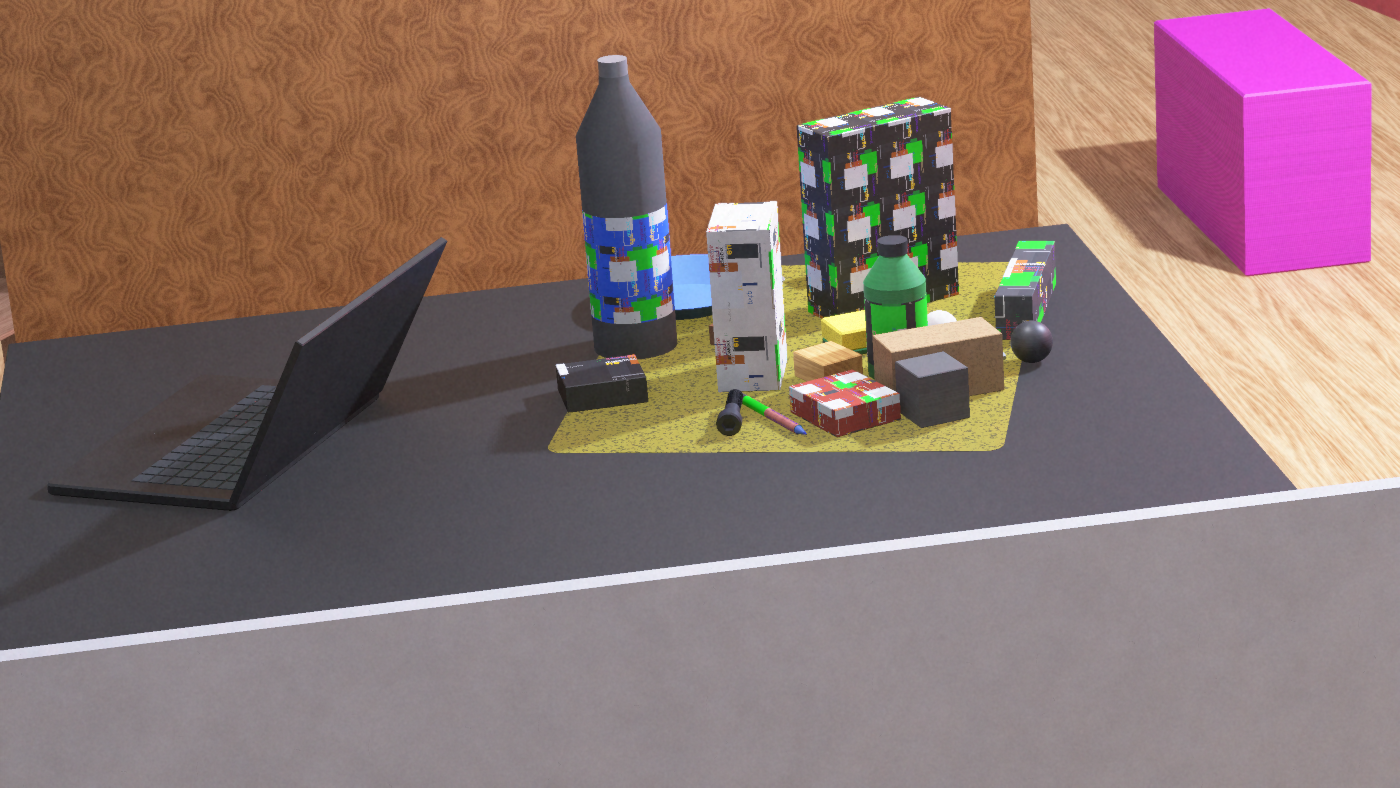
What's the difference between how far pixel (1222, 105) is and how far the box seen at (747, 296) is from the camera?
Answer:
2.12 m.
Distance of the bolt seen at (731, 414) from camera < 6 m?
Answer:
Yes.
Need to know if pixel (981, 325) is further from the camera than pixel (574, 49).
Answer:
No.
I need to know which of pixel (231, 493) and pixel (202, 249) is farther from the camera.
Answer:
Pixel (202, 249).
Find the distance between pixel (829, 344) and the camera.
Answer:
3.29 m.
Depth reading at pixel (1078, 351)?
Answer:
3.30 m.
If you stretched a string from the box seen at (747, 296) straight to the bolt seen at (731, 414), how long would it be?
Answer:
0.15 m.
